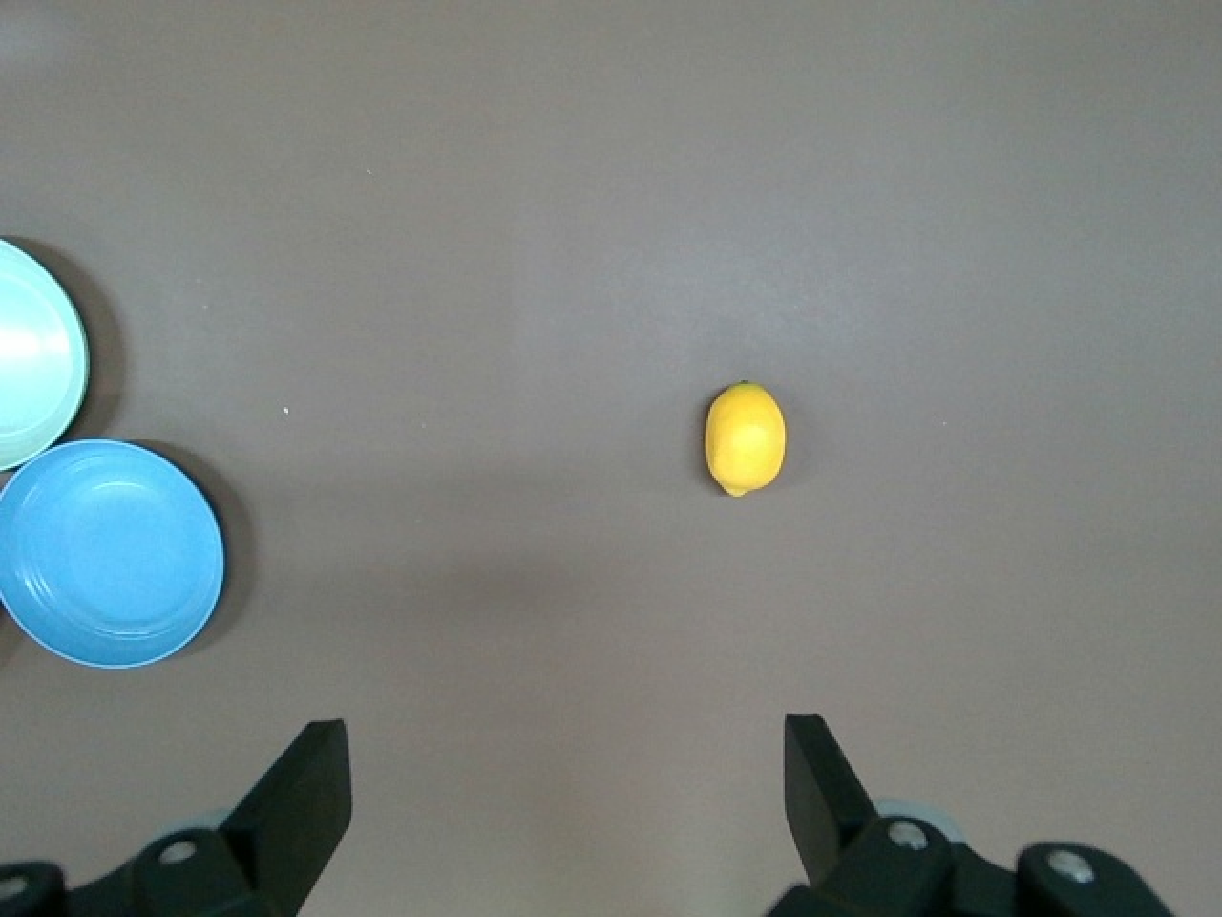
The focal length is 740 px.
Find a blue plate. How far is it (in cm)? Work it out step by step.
Position in the image: (111, 562)
Edge pixels: (111, 442), (111, 667)
Apparent span = 667 - 442 = 225 px
Actual span ~ 19.7 cm
Distance from the camera = focal length * actual span / apparent span = 740 * 19.7 / 225 = 64.8 cm
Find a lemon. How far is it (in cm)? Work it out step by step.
Position in the image: (745, 434)
Edge pixels: (745, 383), (745, 491)
Apparent span = 491 - 383 = 108 px
Actual span ~ 8.6 cm
Distance from the camera = focal length * actual span / apparent span = 740 * 8.6 / 108 = 58.9 cm
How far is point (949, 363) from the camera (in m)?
0.620
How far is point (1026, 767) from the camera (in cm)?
66.5
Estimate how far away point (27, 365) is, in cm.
62.1
